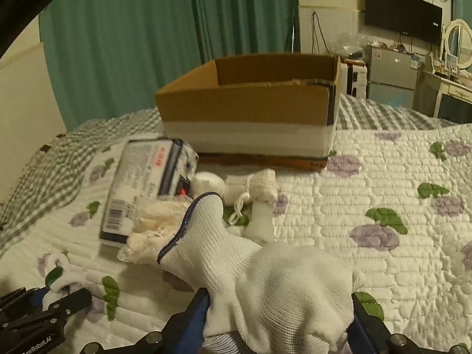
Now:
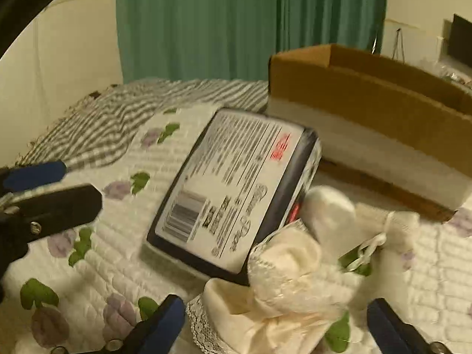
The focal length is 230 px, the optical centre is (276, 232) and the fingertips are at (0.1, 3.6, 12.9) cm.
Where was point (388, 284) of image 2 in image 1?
[255, 227]
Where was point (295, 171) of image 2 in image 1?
[172, 168]
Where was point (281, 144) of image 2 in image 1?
[160, 155]
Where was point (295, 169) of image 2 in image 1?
[172, 167]
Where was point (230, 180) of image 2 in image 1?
[135, 185]
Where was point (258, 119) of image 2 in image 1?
[147, 143]
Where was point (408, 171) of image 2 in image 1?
[267, 141]
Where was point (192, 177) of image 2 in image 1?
[116, 191]
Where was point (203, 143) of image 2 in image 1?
[120, 168]
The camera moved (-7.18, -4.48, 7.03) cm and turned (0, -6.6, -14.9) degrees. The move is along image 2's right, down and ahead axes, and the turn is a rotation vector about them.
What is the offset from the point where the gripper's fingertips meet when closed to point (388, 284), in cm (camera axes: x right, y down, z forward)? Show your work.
Same point in image 1: (255, 227)
Lens distortion: too large to triangulate
Depth by eye ≈ 15.0 cm
Right of the camera ≈ 8.1 cm
Down from the camera ≈ 3.8 cm
From the fingertips = (right, down, depth) - fingertips = (8.1, 3.8, 15.0) - (0.1, 3.6, 12.9) = (8.0, 0.2, 2.1) cm
Between the fingers? no
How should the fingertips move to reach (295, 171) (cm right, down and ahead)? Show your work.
Same point in image 1: (172, 168)
Lens distortion: too large to triangulate
Depth by eye ≈ 14.1 cm
Right of the camera = (x - centre x) · depth / focal length = (295 - 276) · 14.1 / 230 = 1.2 cm
Down from the camera = (y - centre y) · depth / focal length = (171 - 232) · 14.1 / 230 = -3.7 cm
From the fingertips = (right, down, depth) - fingertips = (1.2, -3.7, 14.1) - (0.1, 3.6, 12.9) = (1.1, -7.3, 1.2) cm
Between the fingers? no
